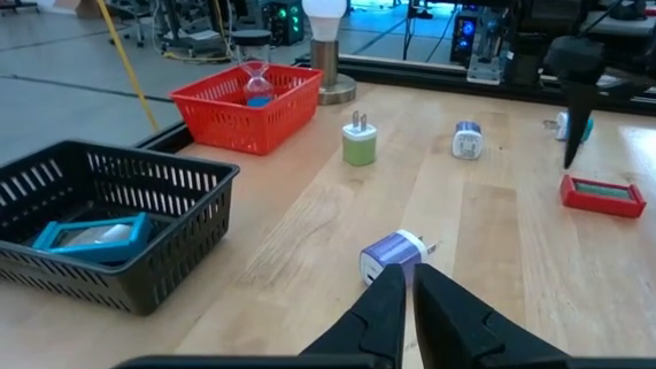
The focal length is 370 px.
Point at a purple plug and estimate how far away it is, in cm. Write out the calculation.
Location: (392, 253)
Edge pixels: (361, 277), (423, 242)
Size in the image = √((423 − 361)² + (277 − 242)²) = 71 px
Actual size ≈ 4.6 cm
Distance from the camera = focal length × actual size / size in the image = 370 × 4.6 / 71 = 24.0 cm
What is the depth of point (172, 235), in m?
0.210
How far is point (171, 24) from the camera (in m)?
3.553
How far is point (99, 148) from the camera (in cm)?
28.2
